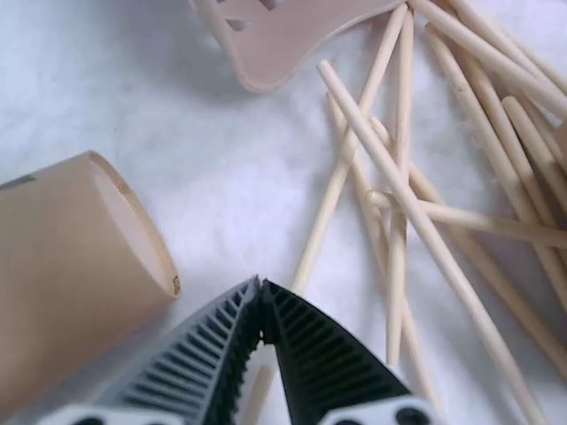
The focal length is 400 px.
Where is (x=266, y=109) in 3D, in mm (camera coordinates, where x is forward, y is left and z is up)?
(159, 7, 42)

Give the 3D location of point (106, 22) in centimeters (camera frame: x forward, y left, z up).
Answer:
(17.5, 7.7, 8.3)

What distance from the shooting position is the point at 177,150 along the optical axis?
0.160 meters

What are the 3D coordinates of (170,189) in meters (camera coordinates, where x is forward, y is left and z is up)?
(0.157, 0.045, 0.010)

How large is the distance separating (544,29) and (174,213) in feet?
0.524

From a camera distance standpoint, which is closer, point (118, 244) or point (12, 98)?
point (118, 244)

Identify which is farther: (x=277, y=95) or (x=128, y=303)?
(x=277, y=95)

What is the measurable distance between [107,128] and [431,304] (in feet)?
0.469

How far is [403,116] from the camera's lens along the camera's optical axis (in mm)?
151

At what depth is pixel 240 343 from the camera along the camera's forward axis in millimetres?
103

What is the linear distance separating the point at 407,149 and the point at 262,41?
0.073m

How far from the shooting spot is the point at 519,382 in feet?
0.417

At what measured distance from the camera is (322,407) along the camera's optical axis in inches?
3.22

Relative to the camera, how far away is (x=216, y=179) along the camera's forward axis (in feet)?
0.513

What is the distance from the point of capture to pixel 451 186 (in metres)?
0.145

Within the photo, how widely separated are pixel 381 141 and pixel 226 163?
0.197 feet

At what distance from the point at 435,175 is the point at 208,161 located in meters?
0.086

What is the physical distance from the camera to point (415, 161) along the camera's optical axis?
150mm

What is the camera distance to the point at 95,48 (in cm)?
17.3

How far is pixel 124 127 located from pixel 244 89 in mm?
52
